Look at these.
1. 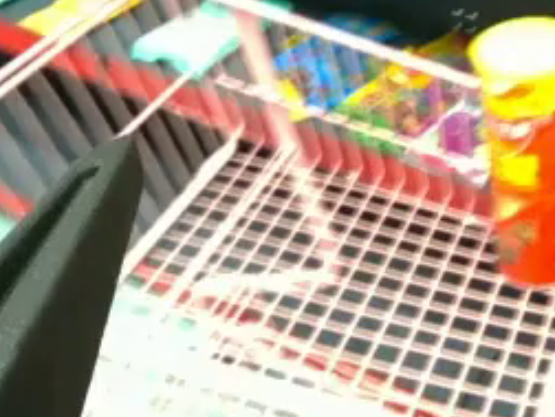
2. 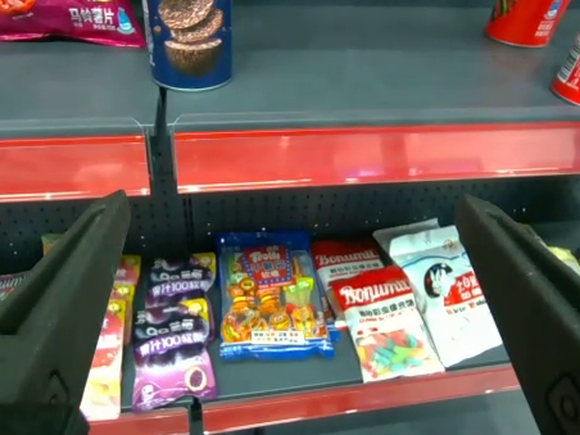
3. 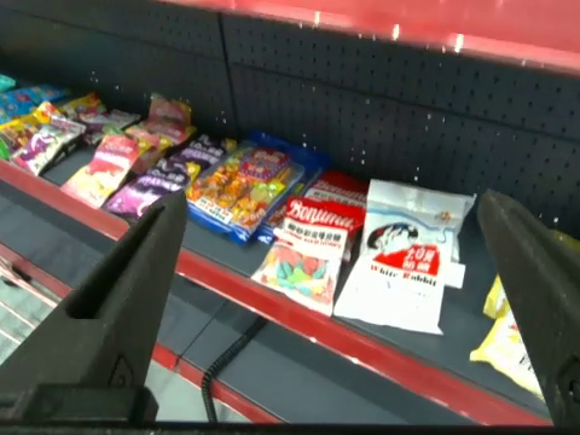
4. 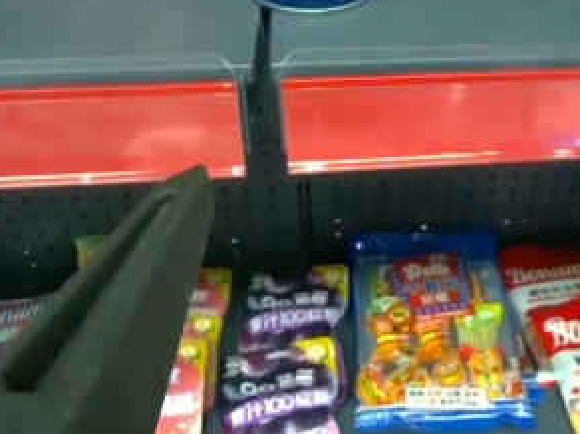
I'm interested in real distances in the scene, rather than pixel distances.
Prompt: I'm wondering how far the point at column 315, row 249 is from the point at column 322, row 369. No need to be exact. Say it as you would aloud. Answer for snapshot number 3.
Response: Forty-four centimetres

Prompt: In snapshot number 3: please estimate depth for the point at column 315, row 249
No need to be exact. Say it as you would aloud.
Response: Fifty-seven centimetres

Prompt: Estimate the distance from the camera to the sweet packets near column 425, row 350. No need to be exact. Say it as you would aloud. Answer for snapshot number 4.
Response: Sixty-two centimetres

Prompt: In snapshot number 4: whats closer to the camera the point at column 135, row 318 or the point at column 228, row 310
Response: The point at column 135, row 318

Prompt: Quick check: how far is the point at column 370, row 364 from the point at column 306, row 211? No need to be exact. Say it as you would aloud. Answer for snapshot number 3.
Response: Twenty-four centimetres

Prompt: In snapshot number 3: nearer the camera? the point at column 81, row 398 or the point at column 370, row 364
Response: The point at column 81, row 398

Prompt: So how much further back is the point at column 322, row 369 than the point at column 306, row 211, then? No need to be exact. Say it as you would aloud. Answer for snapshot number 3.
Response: Twenty-eight centimetres

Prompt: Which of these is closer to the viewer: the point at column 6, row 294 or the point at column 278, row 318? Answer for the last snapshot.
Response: The point at column 278, row 318

